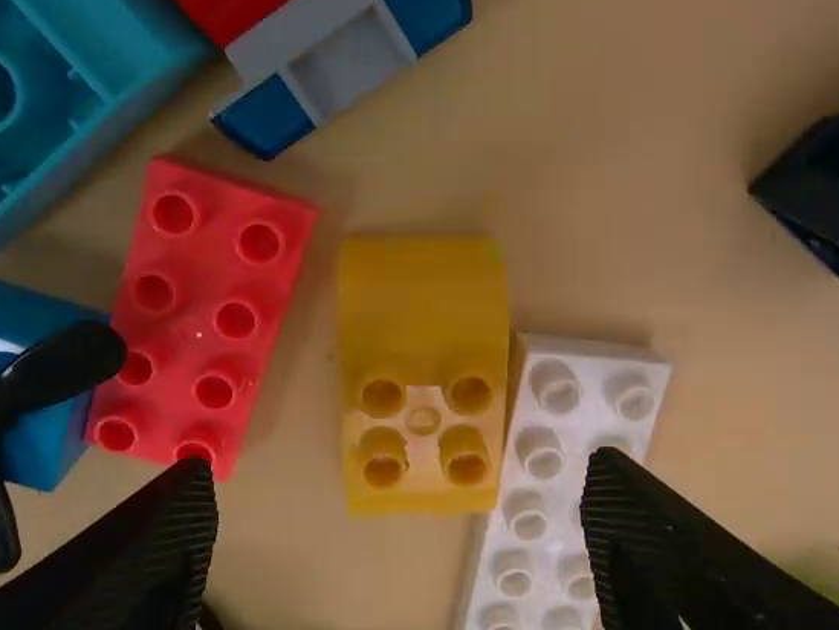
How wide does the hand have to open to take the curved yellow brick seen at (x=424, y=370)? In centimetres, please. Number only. 3.2
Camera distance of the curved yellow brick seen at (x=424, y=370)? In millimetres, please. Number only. 113
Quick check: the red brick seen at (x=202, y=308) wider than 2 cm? yes
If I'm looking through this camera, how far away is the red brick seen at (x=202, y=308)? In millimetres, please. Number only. 118
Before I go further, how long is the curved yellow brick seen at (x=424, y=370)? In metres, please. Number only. 0.059
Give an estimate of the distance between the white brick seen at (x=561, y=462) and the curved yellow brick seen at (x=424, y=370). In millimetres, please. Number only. 41
